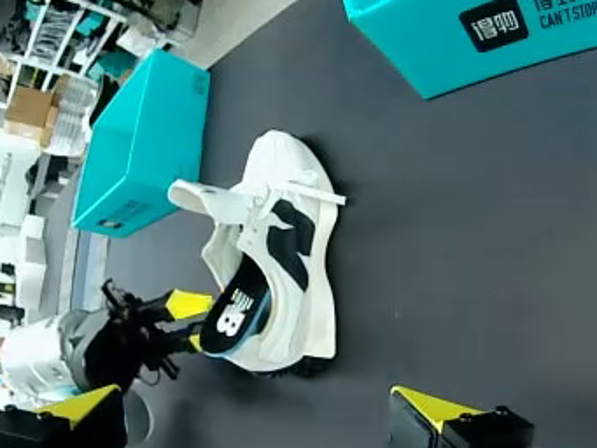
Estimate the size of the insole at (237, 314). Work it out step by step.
Actual span ≈ 9.1 cm
Edges: (212, 355), (262, 275)
Span in the image = √((262 − 212)² + (355 − 275)²) = 94 px
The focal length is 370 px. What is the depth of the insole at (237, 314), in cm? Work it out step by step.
Distance = focal length × actual span / span in the image = 370 × 9.1 / 94 = 35.8 cm
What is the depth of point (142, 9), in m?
2.566
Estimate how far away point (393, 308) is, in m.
0.335
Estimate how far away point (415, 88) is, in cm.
32.0
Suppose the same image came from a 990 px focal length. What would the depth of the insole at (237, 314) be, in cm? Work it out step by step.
Distance = focal length × actual span / span in the image = 990 × 9.1 / 94 = 95.8 cm
